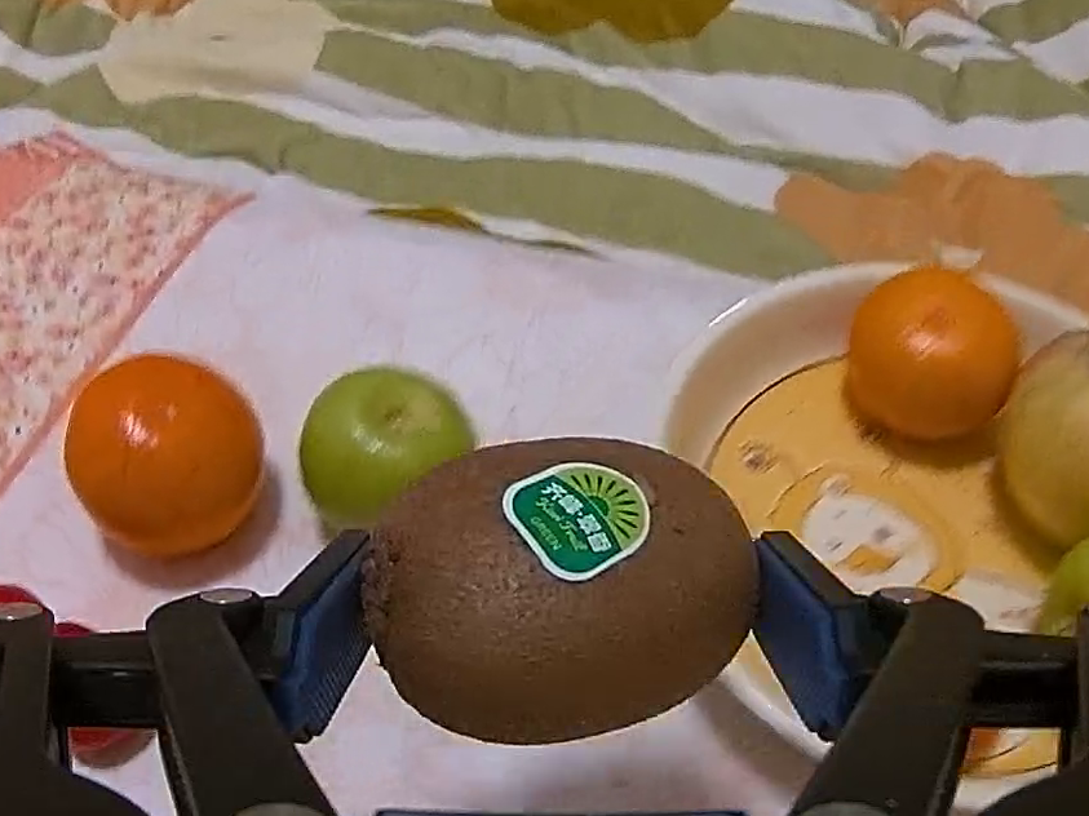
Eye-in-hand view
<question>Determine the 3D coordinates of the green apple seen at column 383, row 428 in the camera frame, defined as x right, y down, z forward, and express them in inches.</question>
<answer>(-1.8, 1.1, 10.2)</answer>
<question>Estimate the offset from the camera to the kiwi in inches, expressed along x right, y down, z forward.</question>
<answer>(-0.2, 1.5, 4.5)</answer>
